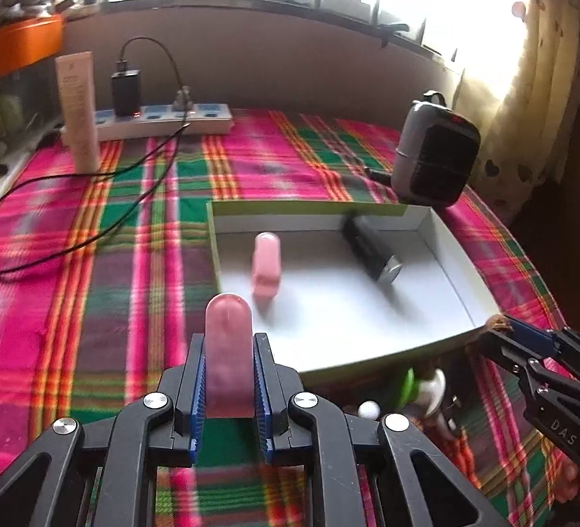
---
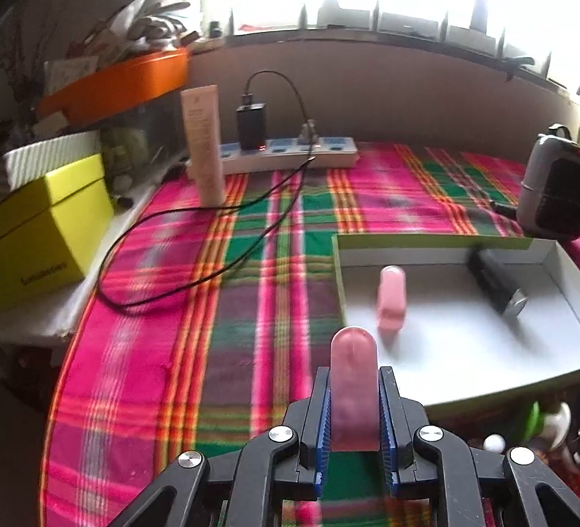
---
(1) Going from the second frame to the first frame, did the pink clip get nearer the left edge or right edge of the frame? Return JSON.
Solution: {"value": "left edge"}
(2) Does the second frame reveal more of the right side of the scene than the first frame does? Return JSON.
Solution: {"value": "no"}
